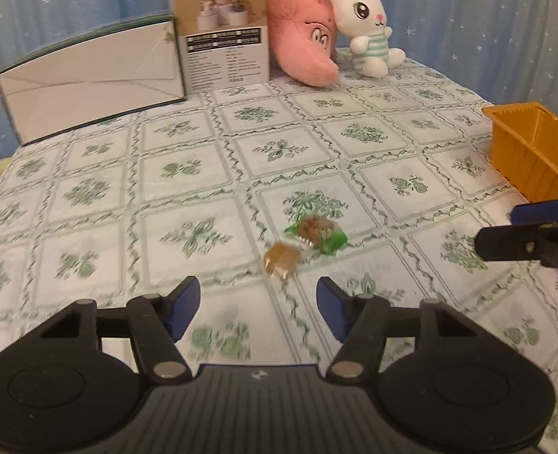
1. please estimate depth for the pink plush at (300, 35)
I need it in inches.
About 15.8 inches
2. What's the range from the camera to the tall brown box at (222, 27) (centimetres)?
About 35.8 centimetres
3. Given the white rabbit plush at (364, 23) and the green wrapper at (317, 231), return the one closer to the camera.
The green wrapper
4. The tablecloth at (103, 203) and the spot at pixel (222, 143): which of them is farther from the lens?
The spot at pixel (222, 143)
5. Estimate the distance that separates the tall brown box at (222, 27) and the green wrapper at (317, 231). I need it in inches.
About 12.9 inches
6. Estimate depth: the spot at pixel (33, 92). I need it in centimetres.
About 28.6 centimetres
